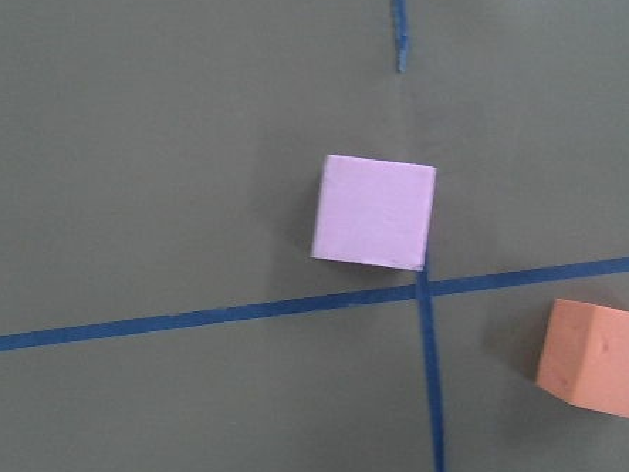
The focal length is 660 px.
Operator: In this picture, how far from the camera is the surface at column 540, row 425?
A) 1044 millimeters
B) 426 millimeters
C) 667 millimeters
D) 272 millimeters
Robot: B
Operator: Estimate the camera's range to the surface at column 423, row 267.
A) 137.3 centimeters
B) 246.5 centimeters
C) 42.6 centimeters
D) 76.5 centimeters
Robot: C
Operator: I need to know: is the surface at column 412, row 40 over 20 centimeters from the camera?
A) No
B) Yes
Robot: B
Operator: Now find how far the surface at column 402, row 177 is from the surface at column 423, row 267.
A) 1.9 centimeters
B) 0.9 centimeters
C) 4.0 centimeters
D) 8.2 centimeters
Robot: D
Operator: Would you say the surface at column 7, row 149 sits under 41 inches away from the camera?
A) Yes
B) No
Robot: A
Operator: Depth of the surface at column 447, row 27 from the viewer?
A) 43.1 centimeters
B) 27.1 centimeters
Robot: A
